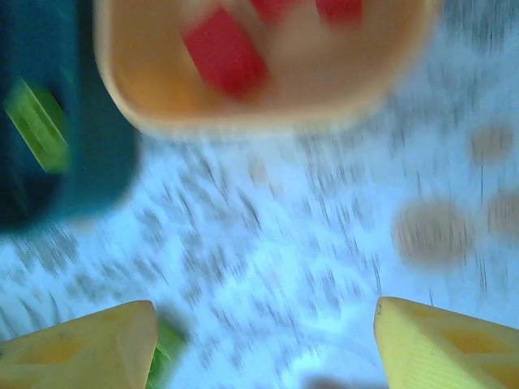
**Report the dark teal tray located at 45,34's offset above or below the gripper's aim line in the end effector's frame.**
Up 8.3 cm

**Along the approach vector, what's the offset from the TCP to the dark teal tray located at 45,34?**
24.0 cm

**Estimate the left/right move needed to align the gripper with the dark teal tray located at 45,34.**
Left 18.9 cm

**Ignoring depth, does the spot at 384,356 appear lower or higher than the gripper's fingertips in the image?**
Lower

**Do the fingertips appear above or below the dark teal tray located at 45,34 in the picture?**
Below

